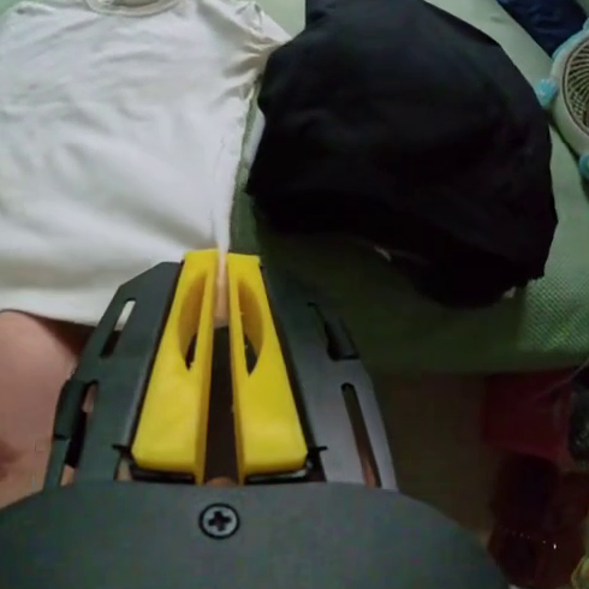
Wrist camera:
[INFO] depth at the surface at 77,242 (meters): 0.307
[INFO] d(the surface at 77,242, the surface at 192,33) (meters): 0.376
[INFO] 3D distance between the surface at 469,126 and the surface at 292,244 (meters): 0.209
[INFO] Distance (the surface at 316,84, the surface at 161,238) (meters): 0.212
